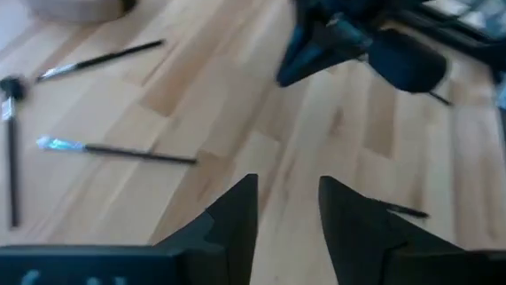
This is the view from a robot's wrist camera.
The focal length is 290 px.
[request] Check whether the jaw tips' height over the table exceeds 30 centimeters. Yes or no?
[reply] no
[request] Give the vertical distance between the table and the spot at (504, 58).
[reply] It's 2.8 centimeters up.
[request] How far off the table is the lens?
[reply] The camera is at 27.6 centimeters.
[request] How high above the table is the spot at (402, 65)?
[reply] Its height is 16.6 centimeters.
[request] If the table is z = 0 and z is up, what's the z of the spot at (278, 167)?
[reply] Its height is 0.0 centimeters.
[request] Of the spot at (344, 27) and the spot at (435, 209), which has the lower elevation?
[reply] The spot at (435, 209) is lower.
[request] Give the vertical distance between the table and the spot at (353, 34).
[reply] It's 14.8 centimeters up.
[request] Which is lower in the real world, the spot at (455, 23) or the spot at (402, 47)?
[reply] It's the spot at (455, 23).
